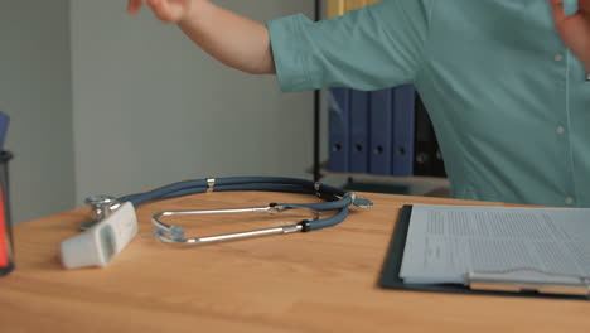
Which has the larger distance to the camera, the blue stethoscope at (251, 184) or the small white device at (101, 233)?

The blue stethoscope.

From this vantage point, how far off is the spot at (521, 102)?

125.5 centimeters.

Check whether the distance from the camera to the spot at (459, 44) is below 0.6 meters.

Nope.

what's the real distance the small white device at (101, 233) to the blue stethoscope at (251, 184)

31.2 centimeters.

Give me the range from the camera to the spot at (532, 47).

124.4 centimeters.

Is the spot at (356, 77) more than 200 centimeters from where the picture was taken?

Nope.

